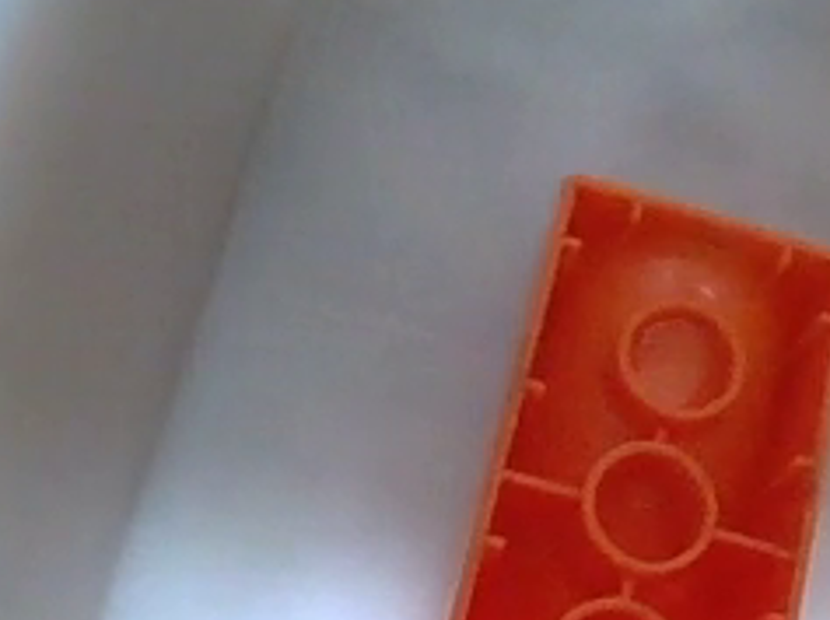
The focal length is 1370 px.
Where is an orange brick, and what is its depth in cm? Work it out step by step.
Location: (621, 537)
Opposite edges: (489, 492), (803, 577)
Apparent span = √((803 - 489)² + (577 - 492)²) = 325 px
Actual span ≈ 3.0 cm
Distance = focal length × actual span / apparent span = 1370 × 3.0 / 325 = 12.6 cm
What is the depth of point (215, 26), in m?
0.121
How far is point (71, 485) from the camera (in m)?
0.122
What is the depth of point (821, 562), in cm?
15.9
